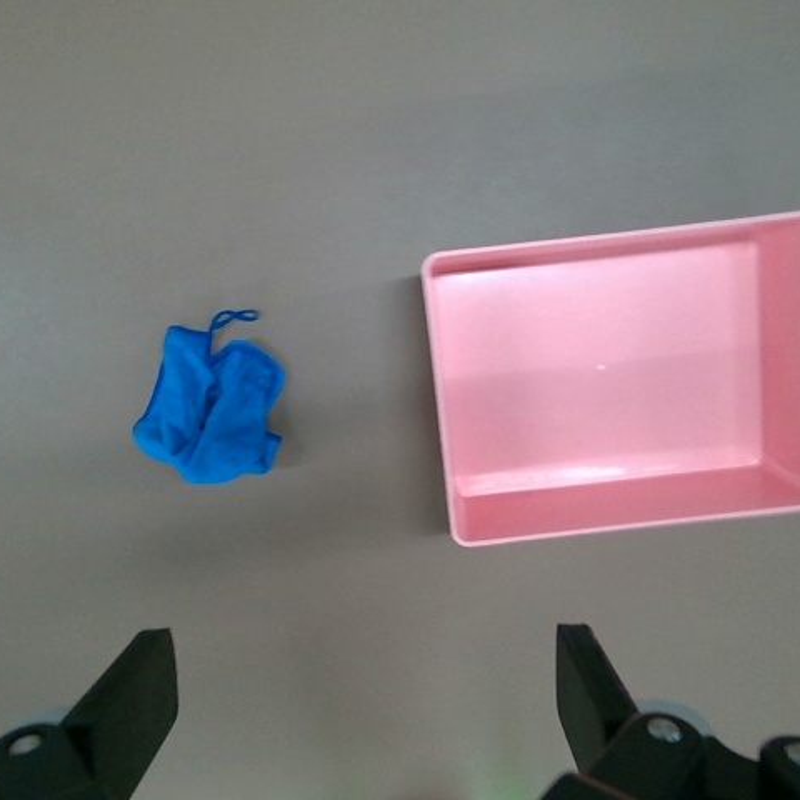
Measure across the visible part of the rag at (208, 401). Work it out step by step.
Actual size ≈ 15.9 cm
Edges: (202, 484), (215, 315)
Size in pixels = √((215 - 202)² + (484 - 315)²) = 169 px
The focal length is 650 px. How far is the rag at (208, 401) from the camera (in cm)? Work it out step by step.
Distance = focal length · actual size / size in pixels = 650 · 15.9 / 169 = 61.2 cm
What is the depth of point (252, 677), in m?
0.664
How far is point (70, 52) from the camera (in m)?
0.567
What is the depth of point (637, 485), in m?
0.609
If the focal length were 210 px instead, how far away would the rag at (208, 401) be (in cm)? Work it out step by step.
Distance = focal length · actual size / size in pixels = 210 · 15.9 / 169 = 19.8 cm
